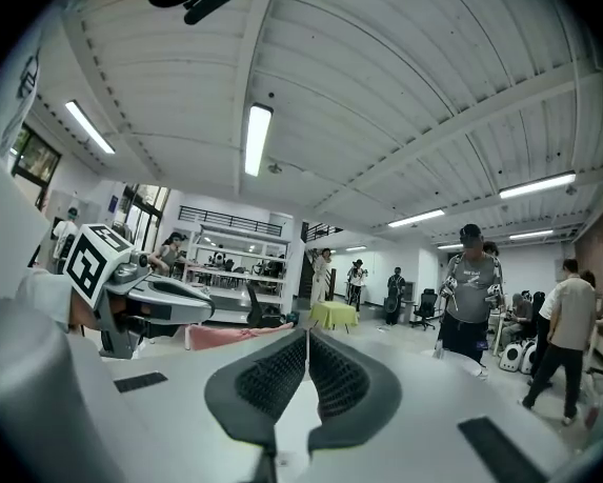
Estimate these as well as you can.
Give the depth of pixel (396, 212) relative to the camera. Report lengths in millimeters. roughly 3584 millimeters
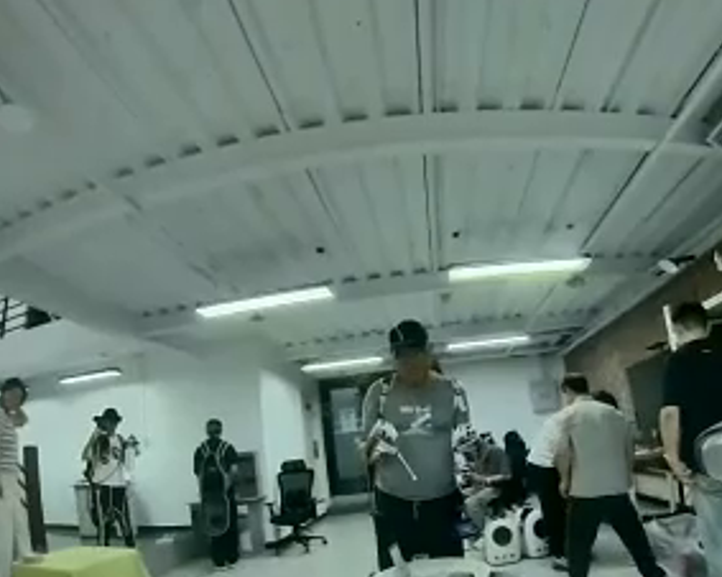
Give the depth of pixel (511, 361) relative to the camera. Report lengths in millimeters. roughly 5171 millimeters
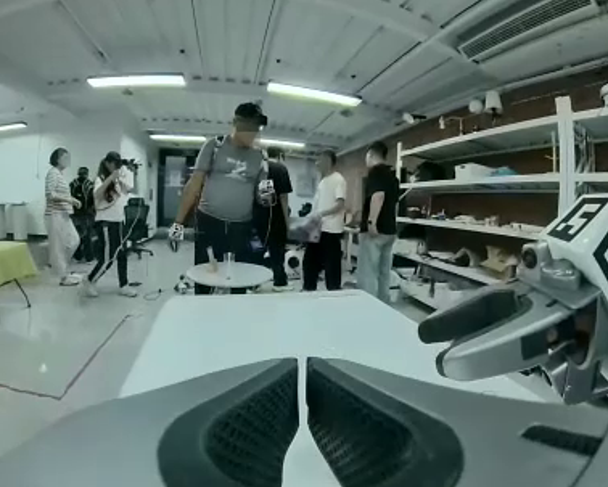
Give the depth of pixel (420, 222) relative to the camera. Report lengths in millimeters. roughly 2819 millimeters
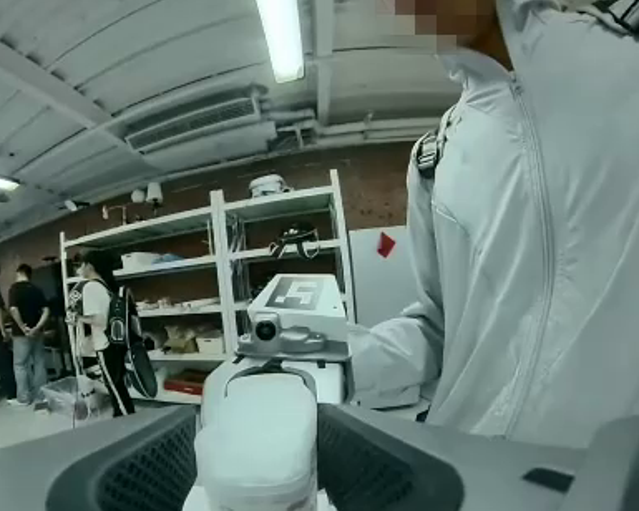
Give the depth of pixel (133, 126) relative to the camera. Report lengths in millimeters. roughly 2083 millimeters
